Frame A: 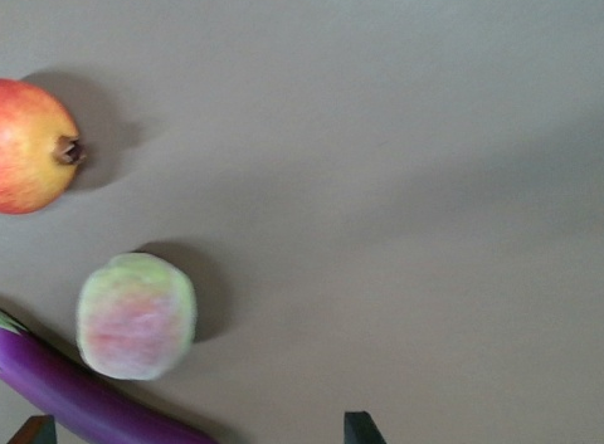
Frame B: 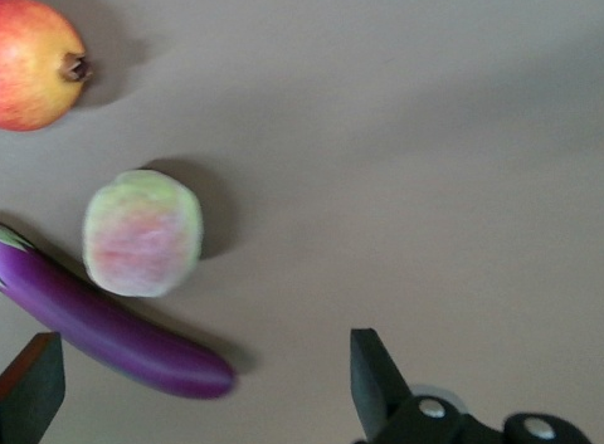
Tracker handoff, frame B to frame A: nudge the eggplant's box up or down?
down

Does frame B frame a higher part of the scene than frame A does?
no

